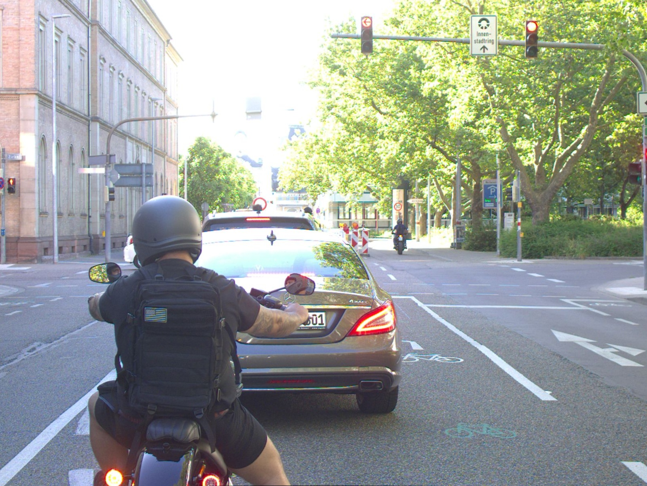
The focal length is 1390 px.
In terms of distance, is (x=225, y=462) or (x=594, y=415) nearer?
(x=225, y=462)

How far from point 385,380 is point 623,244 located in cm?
4415

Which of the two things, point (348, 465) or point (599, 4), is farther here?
point (599, 4)

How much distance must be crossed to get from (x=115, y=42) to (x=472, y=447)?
55.3 m

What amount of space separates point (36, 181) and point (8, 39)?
5.06m

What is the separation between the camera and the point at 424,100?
7053 cm

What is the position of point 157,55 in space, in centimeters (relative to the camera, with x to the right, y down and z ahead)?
(-958, -1071, 7957)

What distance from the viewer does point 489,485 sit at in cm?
809

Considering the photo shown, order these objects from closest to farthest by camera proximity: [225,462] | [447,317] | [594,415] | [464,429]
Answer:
1. [225,462]
2. [464,429]
3. [594,415]
4. [447,317]

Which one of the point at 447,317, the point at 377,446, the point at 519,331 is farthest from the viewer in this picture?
the point at 447,317

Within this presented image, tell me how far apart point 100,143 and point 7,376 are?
1847 inches

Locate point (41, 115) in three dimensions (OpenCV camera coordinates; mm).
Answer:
(-9805, -4409, 48136)

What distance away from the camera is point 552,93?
51.9 m

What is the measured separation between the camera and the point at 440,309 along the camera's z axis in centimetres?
2399

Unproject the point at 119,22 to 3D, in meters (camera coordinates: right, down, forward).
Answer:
(-9.47, -10.15, 64.29)

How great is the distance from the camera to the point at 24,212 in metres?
48.3

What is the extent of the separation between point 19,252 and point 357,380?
3993 centimetres

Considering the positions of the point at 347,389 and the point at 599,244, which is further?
the point at 599,244

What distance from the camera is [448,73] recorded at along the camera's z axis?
59812 millimetres

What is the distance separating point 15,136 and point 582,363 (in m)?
36.1

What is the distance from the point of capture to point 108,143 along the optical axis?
60.6m

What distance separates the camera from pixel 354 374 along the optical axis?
9661 mm

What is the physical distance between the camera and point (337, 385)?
381 inches
